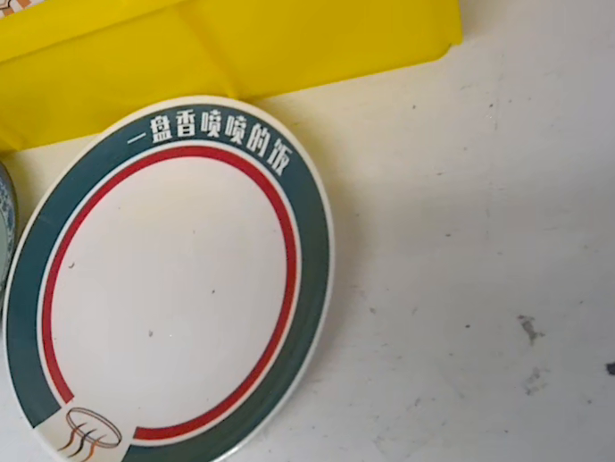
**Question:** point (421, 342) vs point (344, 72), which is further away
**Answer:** Point (344, 72).

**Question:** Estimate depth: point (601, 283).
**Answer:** ~0.237 m.

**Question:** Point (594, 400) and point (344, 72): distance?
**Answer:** ~0.161 m.

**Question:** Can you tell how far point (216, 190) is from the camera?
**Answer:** ~0.298 m.

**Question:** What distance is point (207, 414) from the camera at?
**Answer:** ~0.251 m.

